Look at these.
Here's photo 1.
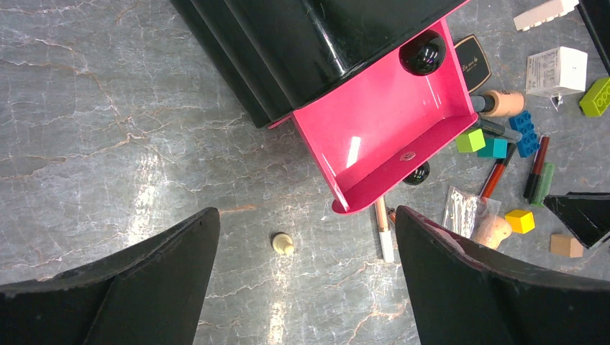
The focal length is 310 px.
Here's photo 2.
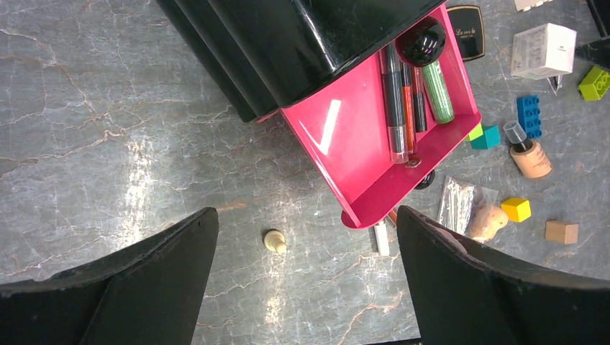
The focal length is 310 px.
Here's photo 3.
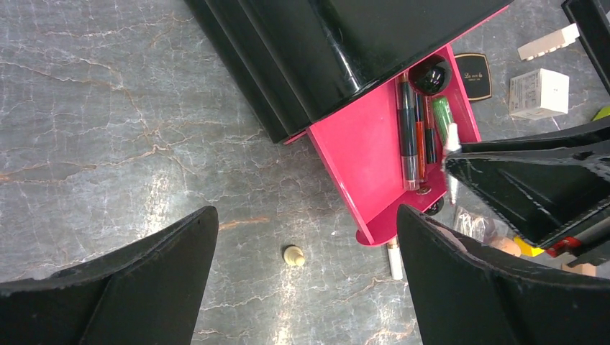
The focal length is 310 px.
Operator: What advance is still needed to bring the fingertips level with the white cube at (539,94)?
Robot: 27.1 cm
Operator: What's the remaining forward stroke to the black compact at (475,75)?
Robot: 28.8 cm
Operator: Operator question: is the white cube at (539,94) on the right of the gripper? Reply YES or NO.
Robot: YES
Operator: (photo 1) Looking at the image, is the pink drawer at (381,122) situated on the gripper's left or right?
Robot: right
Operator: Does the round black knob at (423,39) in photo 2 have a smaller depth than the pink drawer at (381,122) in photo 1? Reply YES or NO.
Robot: YES
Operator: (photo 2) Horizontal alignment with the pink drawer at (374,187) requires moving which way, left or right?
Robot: right
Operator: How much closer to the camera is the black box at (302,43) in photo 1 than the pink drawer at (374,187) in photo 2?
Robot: 13.6 cm
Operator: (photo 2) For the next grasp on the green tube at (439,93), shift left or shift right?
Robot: right
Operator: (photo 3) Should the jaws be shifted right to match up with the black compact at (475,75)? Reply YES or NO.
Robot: YES
